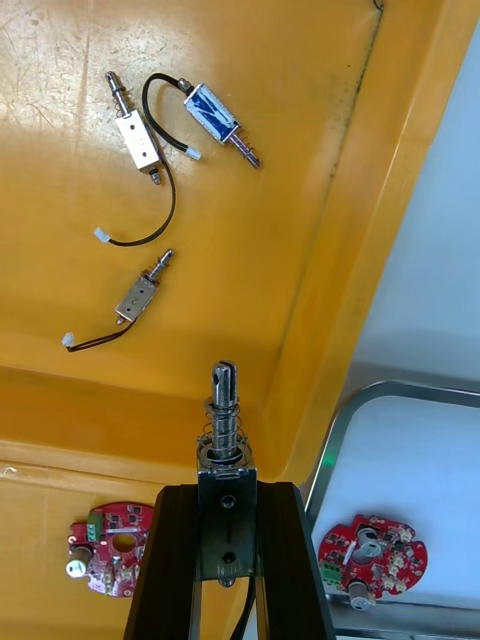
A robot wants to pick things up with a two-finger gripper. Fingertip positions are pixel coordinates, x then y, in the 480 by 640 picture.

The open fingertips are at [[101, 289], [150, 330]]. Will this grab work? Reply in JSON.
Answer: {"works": true}

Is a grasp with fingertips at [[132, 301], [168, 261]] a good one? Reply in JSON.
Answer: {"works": false, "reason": "too_narrow"}

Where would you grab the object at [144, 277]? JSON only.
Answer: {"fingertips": [[126, 264], [172, 299]]}

